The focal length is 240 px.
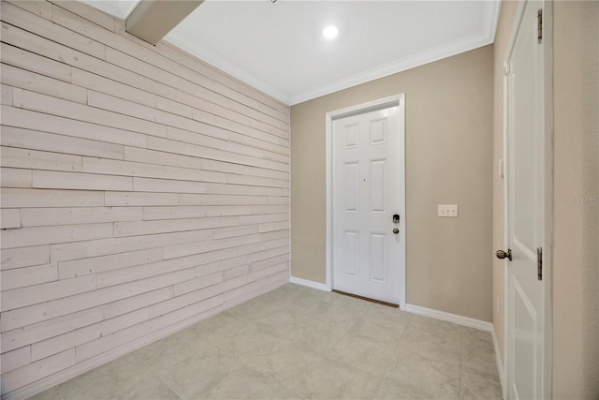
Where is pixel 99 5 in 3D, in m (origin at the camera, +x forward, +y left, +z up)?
(1.75, 1.45, 1.41)

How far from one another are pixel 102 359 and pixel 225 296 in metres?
1.09

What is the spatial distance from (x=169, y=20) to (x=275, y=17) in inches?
32.3

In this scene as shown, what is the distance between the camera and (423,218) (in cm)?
251

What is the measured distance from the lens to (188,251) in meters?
2.32

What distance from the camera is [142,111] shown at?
2.00 meters

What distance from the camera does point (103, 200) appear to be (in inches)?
70.1

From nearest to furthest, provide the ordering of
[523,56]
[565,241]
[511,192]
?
[565,241] → [523,56] → [511,192]

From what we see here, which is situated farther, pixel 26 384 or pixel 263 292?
pixel 263 292

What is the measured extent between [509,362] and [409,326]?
0.98 metres

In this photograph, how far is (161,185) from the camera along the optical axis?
2113 millimetres

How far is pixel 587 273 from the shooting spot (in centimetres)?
63

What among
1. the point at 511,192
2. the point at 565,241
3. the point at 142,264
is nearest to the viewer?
the point at 565,241

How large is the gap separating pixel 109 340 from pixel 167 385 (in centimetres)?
63

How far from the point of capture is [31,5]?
1500mm

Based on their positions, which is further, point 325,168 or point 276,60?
point 325,168

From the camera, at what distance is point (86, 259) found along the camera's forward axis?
5.59ft

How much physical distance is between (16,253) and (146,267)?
747 millimetres

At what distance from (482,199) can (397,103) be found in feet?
4.31

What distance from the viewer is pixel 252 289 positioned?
2.97m

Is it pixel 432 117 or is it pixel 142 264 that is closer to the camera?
pixel 142 264

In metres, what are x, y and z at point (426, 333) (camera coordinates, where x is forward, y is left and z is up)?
(2.15, -1.13, -1.19)

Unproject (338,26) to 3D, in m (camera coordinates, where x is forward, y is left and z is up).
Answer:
(2.11, -0.34, 1.51)
